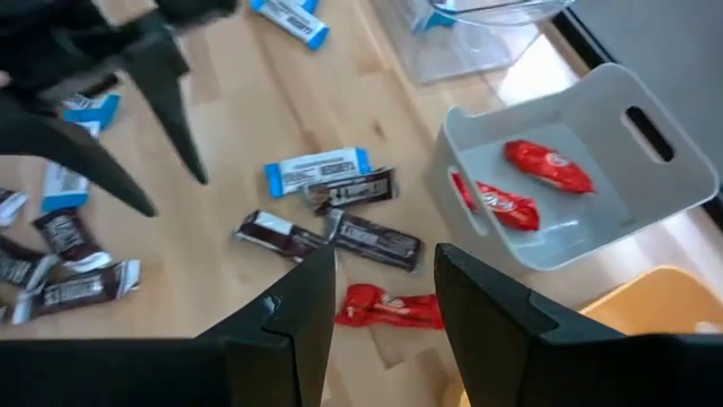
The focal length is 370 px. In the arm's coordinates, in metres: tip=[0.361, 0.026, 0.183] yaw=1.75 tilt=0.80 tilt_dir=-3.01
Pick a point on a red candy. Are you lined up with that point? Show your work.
Red candy: at (536, 159)
Going straight down, the gripper lands at: (360, 330)
Offset right in the picture ≈ 0.161 m
Offset up in the picture ≈ 0.150 m
Picture right, in the arm's axes = (cos(yaw), sin(yaw)) = (cos(1.75), sin(1.75)) = (-0.178, 0.984)
Picture up, in the arm's axes = (-sin(yaw), cos(yaw)) = (-0.984, -0.178)
Move = offset right × picture right + offset up × picture up = 0.161 × (-0.178, 0.984) + 0.150 × (-0.984, -0.178) = (-0.176, 0.132) m
Target = tip + move = (0.361, 0.026) + (-0.176, 0.132) = (0.185, 0.158) m
Length of the move = √((-0.176)² + 0.132²) = 0.220 m
Lined up (within 0.02 m)? 0.220 ≥ 0.02, so no
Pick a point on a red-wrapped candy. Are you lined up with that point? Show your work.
Red-wrapped candy: at (513, 208)
Going straight down, the gripper lands at: (360, 330)
Offset right in the picture ≈ 0.133 m
Offset up in the picture ≈ 0.102 m
Picture right, in the arm's axes = (cos(yaw), sin(yaw)) = (cos(1.75), sin(1.75)) = (-0.178, 0.984)
Picture up, in the arm's axes = (-sin(yaw), cos(yaw)) = (-0.984, -0.178)
Move = offset right × picture right + offset up × picture up = 0.133 × (-0.178, 0.984) + 0.102 × (-0.984, -0.178) = (-0.124, 0.113) m
Target = tip + move = (0.361, 0.026) + (-0.124, 0.113) = (0.237, 0.139) m
Length of the move = √((-0.124)² + 0.113²) = 0.168 m
Lined up (within 0.02 m)? 0.168 ≥ 0.02, so no
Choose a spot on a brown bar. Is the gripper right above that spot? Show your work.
Brown bar: at (373, 241)
Going straight down, the gripper lands at: (360, 330)
Offset right in the picture ≈ 0.010 m
Offset up in the picture ≈ 0.070 m
Picture right, in the arm's axes = (cos(yaw), sin(yaw)) = (cos(1.75), sin(1.75)) = (-0.178, 0.984)
Picture up, in the arm's axes = (-sin(yaw), cos(yaw)) = (-0.984, -0.178)
Move = offset right × picture right + offset up × picture up = 0.010 × (-0.178, 0.984) + 0.070 × (-0.984, -0.178) = (-0.071, -0.003) m
Target = tip + move = (0.361, 0.026) + (-0.071, -0.003) = (0.290, 0.023) m
Length of the move = √((-0.071)² + (-0.003)²) = 0.071 m
Lined up (within 0.02 m)? 0.071 ≥ 0.02, so no
